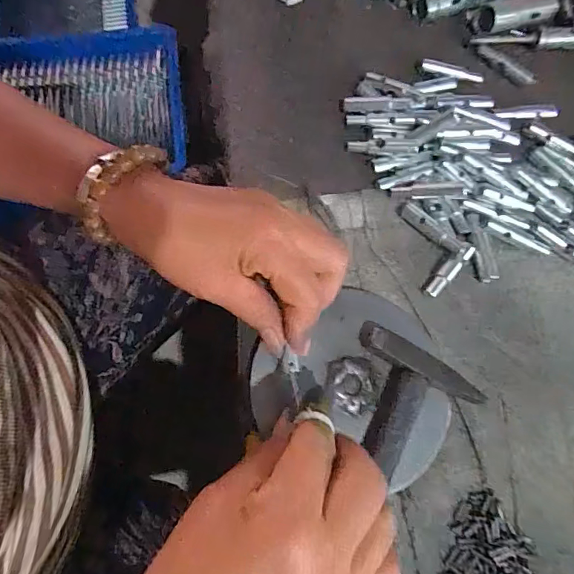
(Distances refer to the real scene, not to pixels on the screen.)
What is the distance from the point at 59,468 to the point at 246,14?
1.344 ft

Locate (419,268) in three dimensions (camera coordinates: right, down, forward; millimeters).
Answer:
(92, -15, 344)

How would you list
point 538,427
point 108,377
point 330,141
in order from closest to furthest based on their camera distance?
1. point 538,427
2. point 330,141
3. point 108,377

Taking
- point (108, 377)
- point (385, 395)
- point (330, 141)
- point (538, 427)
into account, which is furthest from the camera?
point (108, 377)

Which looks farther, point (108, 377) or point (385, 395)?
point (108, 377)

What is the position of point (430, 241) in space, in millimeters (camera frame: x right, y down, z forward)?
(101, -34, 348)

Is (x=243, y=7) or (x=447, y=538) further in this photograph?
(x=243, y=7)

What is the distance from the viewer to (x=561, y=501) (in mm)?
321

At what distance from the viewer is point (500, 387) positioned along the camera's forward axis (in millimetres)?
332

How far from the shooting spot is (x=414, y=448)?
0.30 metres

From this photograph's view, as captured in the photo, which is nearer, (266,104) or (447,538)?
(447,538)

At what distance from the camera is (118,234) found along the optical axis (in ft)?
0.88

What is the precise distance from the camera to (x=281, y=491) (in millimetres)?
206

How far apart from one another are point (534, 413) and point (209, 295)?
231mm

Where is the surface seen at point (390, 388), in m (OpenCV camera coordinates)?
(0.062, 0.062, 0.300)

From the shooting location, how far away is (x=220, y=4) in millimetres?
401

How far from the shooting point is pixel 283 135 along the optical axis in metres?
0.36

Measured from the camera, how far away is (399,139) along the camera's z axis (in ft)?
1.19

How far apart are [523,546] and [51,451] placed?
0.32 meters

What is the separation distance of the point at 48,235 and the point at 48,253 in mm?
21

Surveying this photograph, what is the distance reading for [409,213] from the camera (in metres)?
0.35

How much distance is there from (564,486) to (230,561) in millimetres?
237

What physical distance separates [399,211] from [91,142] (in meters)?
0.23
